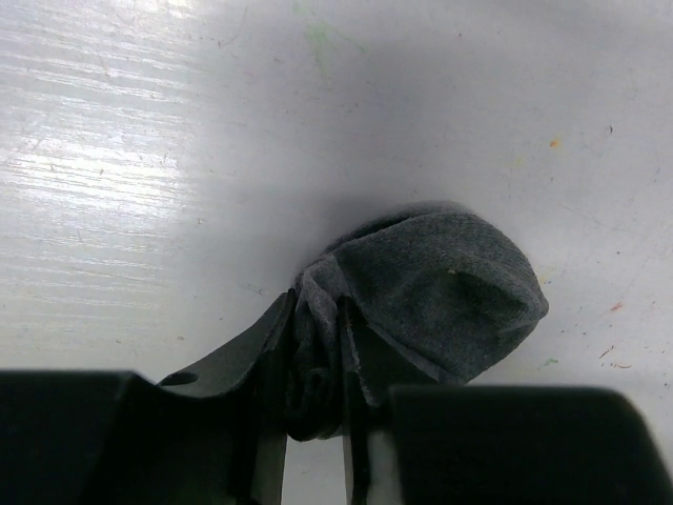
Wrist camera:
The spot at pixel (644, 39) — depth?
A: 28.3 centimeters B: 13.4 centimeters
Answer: B
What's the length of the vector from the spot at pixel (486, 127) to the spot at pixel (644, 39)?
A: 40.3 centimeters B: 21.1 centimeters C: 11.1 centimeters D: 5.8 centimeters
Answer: D
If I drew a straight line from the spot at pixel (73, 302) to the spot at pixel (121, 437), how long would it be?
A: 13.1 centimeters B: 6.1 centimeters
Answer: A
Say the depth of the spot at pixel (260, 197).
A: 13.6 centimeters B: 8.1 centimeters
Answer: A
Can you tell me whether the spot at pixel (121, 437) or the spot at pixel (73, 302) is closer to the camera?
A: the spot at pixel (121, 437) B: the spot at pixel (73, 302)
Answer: A
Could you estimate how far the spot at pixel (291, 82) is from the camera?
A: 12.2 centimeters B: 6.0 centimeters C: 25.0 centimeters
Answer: A
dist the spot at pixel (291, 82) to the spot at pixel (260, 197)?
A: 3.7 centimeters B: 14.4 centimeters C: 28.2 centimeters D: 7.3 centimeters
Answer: A
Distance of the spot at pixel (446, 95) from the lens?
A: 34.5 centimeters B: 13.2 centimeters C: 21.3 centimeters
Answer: B
